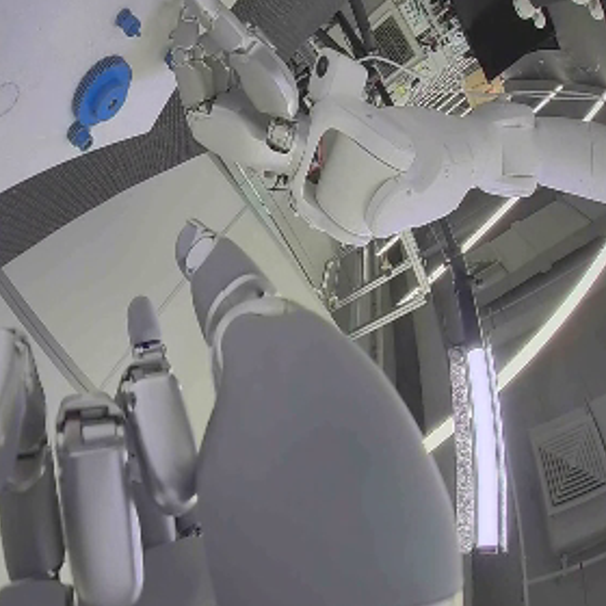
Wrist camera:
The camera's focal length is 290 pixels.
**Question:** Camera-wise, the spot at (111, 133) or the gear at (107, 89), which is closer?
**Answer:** The gear at (107, 89).

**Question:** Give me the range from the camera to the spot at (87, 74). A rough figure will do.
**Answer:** Approximately 0.19 metres.

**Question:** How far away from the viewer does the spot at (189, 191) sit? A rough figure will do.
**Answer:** Estimated at 1.23 metres.

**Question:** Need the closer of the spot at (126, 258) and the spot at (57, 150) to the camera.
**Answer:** The spot at (57, 150), it seems.

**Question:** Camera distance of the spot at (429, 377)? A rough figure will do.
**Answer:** The spot at (429, 377) sits about 2.70 metres away.

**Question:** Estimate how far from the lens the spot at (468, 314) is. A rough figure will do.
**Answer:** 0.71 metres.

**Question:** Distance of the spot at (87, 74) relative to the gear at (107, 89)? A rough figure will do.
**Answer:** Roughly 0.02 metres in a straight line.

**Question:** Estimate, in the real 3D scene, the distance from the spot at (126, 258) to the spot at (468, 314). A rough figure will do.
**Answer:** Just about 1.15 metres.

